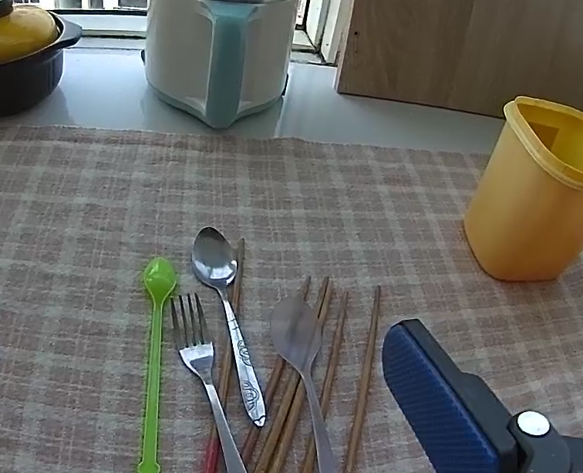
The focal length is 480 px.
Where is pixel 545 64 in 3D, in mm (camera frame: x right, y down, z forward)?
(408, -244, 627)

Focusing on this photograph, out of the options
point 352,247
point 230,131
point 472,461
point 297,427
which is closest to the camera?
point 472,461

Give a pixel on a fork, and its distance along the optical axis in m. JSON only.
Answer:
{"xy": [217, 424], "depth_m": 0.280}

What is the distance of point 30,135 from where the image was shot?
0.42 m

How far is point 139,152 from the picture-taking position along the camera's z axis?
1.446 feet

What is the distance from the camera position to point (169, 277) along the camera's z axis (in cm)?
34.8

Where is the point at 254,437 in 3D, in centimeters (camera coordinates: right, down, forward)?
(-1.8, 12.8, 28.3)

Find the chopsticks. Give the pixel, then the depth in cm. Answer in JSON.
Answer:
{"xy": [361, 392], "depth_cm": 32.2}

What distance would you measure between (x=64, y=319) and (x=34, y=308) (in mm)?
25

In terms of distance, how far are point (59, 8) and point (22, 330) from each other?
0.52 meters

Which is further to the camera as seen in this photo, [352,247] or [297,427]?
[352,247]

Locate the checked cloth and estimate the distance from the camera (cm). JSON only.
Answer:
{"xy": [25, 238], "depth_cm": 34.0}

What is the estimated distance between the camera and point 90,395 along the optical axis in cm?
27.6

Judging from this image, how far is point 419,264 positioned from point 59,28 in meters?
0.46

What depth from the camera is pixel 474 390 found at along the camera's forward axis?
0.287ft

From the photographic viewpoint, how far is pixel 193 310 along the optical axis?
13.34 inches

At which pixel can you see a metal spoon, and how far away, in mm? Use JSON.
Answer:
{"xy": [231, 323], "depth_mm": 333}

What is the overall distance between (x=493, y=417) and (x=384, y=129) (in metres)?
0.53

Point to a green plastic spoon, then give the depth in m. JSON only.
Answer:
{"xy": [154, 369], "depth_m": 0.300}

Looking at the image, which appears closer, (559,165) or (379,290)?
(559,165)

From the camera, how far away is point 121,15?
1.971ft

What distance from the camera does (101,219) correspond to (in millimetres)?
375
